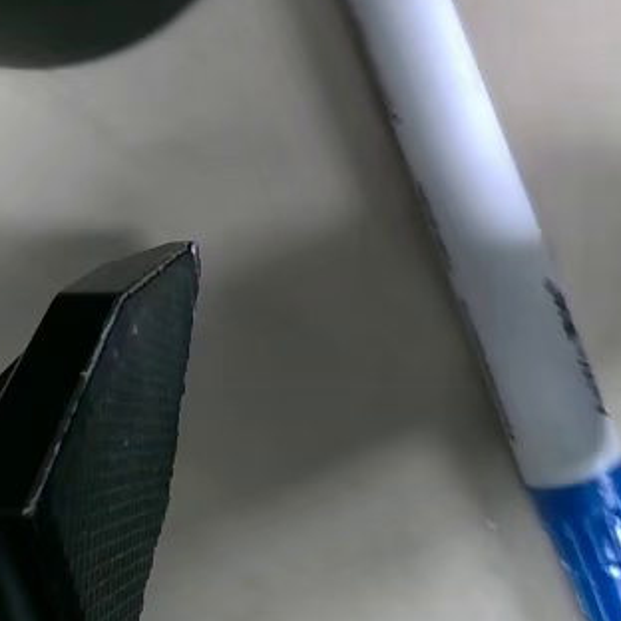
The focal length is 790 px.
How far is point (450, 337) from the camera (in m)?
0.109
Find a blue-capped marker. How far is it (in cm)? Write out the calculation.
Location: (462, 217)
Edge pixels: (443, 264), (538, 228)
Size in pixels = sqrt((538 - 443)^2 + (264 - 228)^2) = 102 px
Actual size: about 1.3 cm
Distance = focal length * actual size / size in pixels = 790 * 1.3 / 102 = 10.1 cm
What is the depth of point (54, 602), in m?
0.061
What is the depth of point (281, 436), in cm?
10.4
